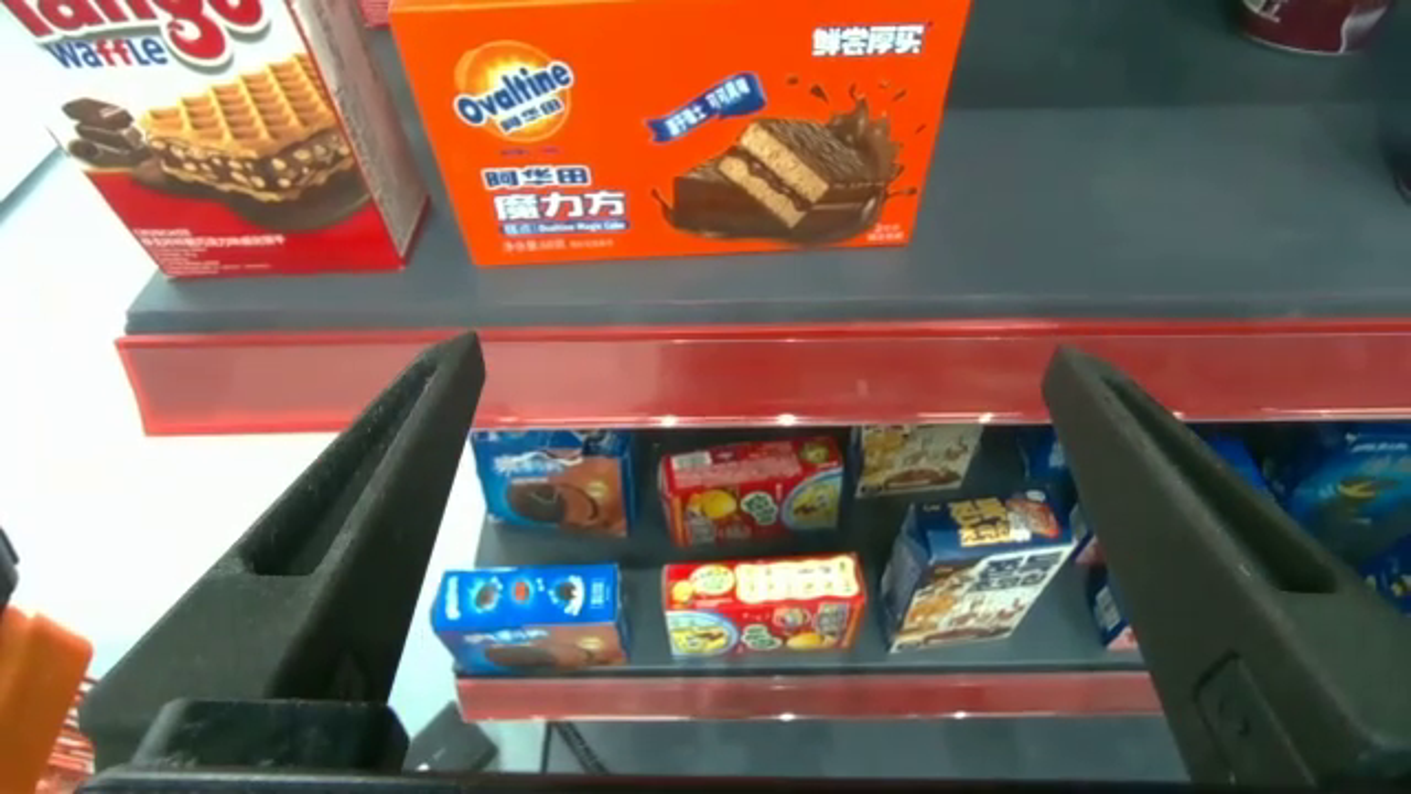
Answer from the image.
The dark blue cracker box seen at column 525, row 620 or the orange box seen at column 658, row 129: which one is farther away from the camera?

The dark blue cracker box.

